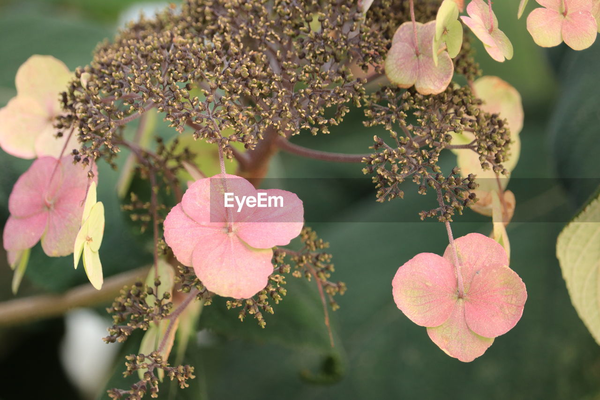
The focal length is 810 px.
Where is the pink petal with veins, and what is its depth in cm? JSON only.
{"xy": [231, 266], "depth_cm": 16.9}
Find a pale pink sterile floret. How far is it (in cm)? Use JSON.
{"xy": [231, 234], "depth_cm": 17.3}
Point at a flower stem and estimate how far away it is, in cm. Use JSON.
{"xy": [318, 152], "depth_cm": 22.2}
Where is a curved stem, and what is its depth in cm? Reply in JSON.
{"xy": [452, 247], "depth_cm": 18.0}
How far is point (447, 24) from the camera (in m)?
0.182
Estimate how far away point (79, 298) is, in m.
0.278
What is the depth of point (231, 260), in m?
0.170
